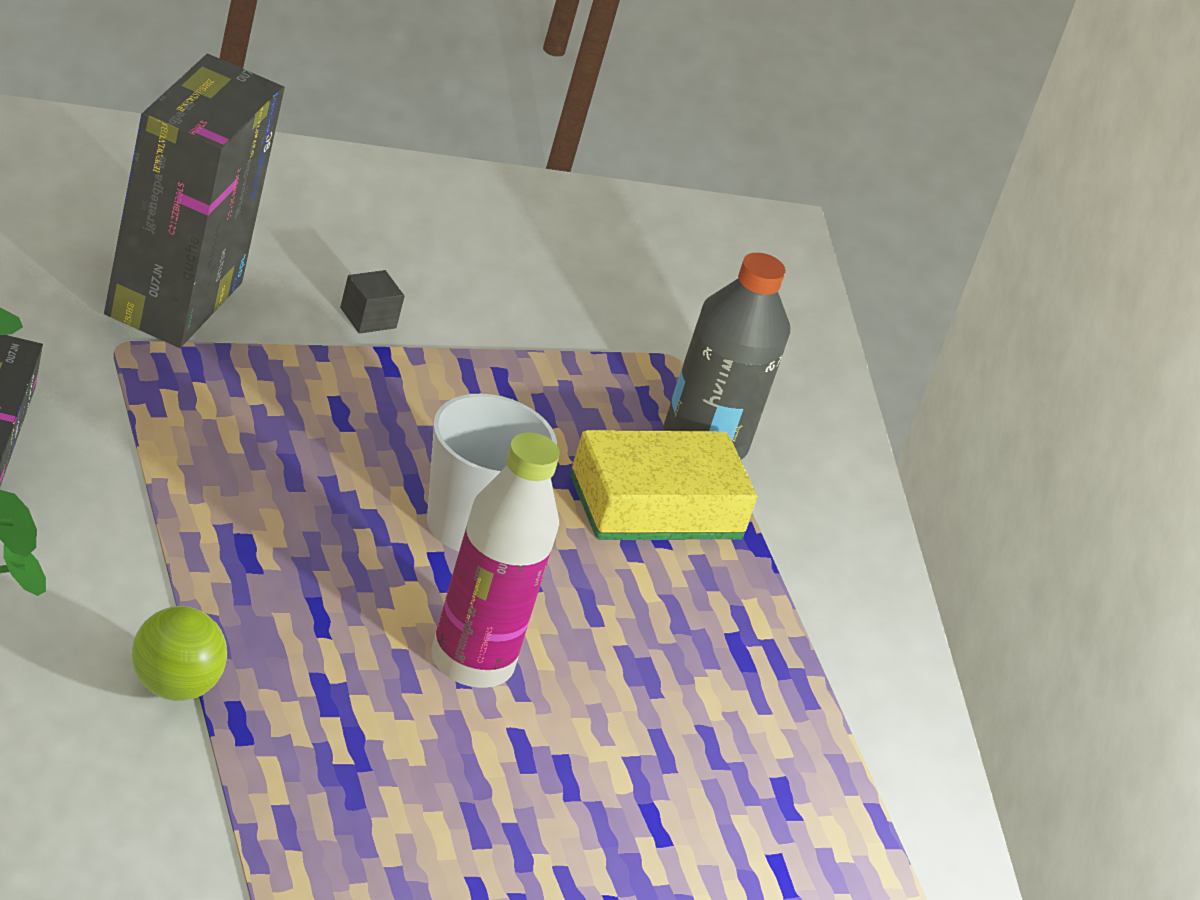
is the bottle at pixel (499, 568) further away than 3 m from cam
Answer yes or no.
No.
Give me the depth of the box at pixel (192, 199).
2.16 m, roughly.
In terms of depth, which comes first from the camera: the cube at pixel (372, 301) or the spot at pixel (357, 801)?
The spot at pixel (357, 801) is nearer.
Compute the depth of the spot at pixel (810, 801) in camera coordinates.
About 2.03 m from the camera.
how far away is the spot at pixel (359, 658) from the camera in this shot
That's 2.03 m.
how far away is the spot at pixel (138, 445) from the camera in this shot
I'd estimate 2.14 m.
